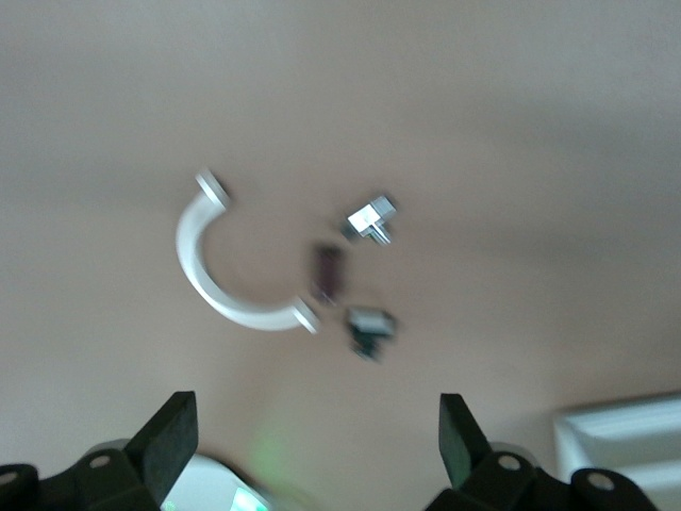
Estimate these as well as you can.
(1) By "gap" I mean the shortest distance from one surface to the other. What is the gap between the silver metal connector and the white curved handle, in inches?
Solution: 3.5
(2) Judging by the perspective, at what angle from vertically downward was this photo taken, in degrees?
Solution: 26
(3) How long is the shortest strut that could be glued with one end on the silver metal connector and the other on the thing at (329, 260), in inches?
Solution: 0.6
